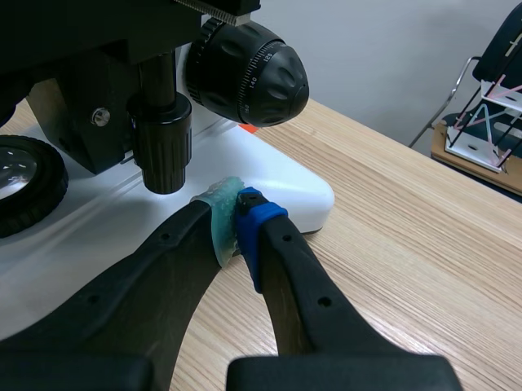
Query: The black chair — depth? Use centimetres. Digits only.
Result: 81.5
